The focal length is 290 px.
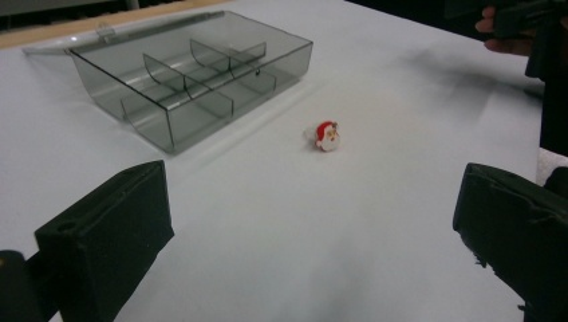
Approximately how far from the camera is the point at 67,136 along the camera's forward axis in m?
0.23

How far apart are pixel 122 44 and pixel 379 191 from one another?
260 mm

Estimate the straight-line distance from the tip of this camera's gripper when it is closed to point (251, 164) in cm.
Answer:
12.0

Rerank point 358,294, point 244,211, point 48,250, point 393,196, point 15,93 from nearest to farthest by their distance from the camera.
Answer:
point 48,250
point 358,294
point 244,211
point 393,196
point 15,93

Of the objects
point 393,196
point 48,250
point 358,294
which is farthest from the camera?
point 393,196

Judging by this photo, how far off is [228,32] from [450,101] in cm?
27.9

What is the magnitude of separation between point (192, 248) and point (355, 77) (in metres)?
0.28

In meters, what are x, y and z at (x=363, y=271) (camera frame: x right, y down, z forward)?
(0.047, 0.066, 0.173)

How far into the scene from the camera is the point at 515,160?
27.0 centimetres

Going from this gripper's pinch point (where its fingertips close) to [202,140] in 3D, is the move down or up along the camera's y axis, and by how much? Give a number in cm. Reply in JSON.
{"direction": "up", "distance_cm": 2.5}

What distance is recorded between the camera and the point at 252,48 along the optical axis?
325mm

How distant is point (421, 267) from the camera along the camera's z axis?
0.590 feet

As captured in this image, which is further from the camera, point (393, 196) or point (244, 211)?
point (393, 196)

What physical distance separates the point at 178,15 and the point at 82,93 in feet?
0.76

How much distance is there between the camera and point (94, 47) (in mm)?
247

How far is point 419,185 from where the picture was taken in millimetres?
231

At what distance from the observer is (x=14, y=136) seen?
22.0cm

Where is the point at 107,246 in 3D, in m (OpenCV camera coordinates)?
(-0.037, 0.018, 0.061)

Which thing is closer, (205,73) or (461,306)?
(461,306)

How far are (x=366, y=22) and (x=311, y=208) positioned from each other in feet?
1.45

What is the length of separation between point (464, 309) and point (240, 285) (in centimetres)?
12.7

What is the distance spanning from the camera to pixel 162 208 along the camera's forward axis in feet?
0.27

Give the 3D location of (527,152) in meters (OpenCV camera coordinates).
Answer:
(0.237, -0.009, 0.281)

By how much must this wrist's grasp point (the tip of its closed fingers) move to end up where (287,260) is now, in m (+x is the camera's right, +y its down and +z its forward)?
(-0.008, 0.052, 0.059)

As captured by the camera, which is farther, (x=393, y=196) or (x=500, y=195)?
(x=393, y=196)

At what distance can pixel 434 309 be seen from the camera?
0.16 meters

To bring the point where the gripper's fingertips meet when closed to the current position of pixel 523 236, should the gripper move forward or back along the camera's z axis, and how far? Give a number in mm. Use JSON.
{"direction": "back", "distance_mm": 49}
